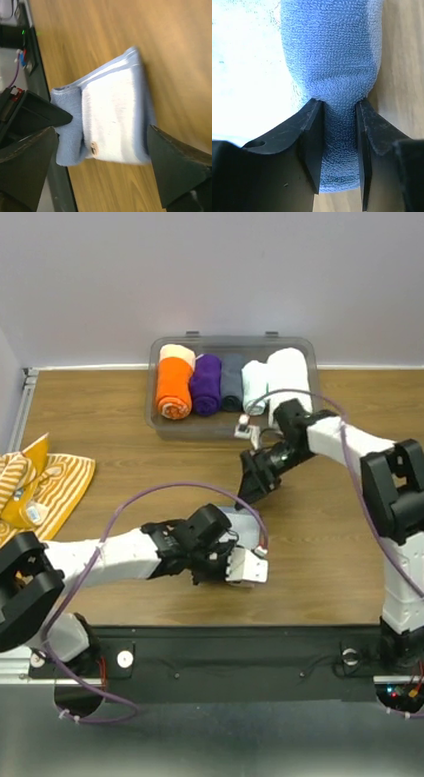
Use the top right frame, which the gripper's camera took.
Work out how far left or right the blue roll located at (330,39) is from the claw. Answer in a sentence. Lining my fingers up with the blue roll located at (330,39) takes a sideways move of 0.4 cm left.
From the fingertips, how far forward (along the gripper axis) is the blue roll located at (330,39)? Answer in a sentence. In the gripper's forward direction, the gap from the tips to the blue roll located at (330,39) measures 1.0 cm.
